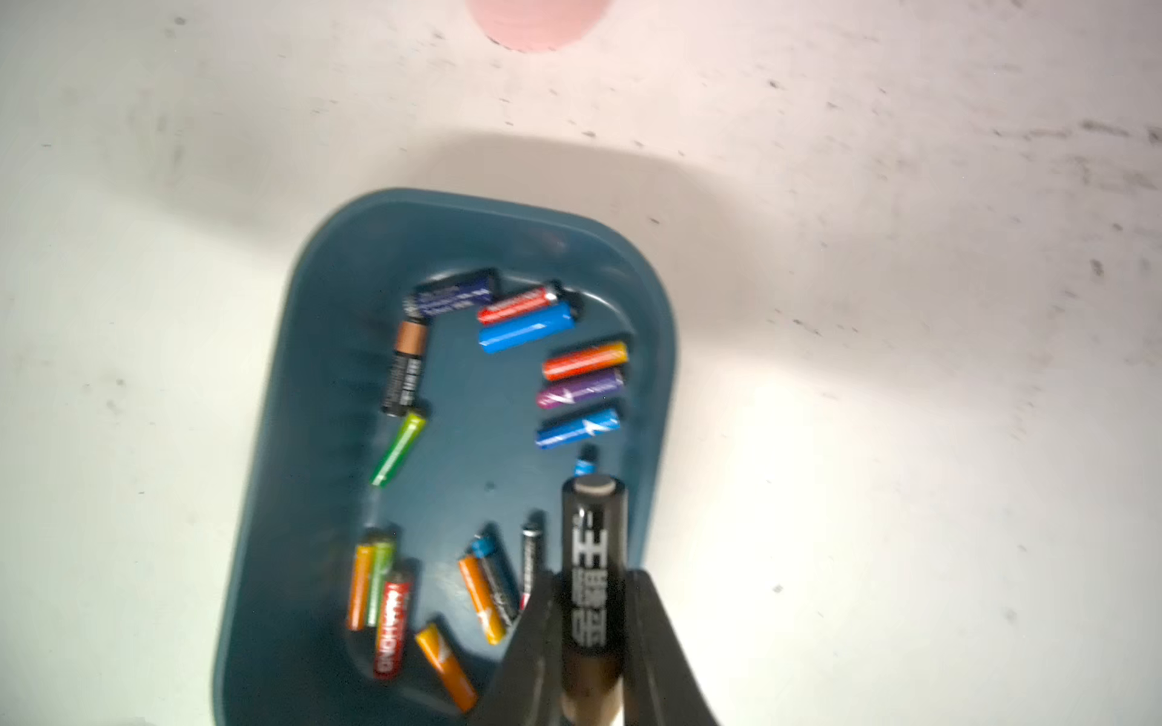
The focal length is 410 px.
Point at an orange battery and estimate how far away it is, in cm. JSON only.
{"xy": [610, 354], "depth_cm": 20.3}
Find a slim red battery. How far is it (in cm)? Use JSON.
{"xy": [538, 298], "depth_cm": 20.5}
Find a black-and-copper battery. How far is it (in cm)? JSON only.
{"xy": [413, 328], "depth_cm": 21.4}
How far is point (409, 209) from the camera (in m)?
0.164
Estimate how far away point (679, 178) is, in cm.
21.0
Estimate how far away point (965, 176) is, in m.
0.191
